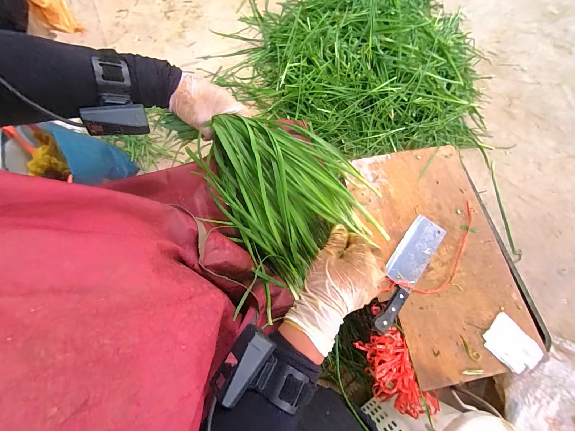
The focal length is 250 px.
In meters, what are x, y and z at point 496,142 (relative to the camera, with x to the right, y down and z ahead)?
(0.806, -0.281, 0.973)

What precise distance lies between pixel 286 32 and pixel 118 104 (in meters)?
0.989

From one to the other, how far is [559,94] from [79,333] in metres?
1.620

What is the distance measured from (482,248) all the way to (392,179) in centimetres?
25.0

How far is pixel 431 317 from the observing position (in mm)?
519

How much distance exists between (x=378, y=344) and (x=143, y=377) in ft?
1.448

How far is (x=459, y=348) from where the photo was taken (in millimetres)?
506

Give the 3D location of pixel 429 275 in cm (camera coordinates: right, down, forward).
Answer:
(30.7, 13.0, 54.5)

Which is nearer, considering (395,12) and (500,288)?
(500,288)

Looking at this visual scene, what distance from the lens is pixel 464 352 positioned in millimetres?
503

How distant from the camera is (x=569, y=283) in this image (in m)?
0.827

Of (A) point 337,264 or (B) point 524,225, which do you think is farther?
(B) point 524,225

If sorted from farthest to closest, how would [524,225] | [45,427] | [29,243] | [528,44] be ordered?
[528,44], [524,225], [29,243], [45,427]

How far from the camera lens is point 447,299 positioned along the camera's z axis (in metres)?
0.532

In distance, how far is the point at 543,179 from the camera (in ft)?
3.028

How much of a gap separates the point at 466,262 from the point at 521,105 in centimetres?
92.2

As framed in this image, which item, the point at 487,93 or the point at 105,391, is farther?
the point at 487,93

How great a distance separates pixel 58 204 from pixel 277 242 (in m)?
0.240

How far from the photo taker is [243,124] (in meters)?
0.364

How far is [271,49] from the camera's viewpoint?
1.049m

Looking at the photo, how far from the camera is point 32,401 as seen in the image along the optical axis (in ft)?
0.429

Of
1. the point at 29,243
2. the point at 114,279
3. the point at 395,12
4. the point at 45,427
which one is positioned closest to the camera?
the point at 45,427

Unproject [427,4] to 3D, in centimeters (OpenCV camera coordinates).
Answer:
(64.1, -96.9, 115.6)
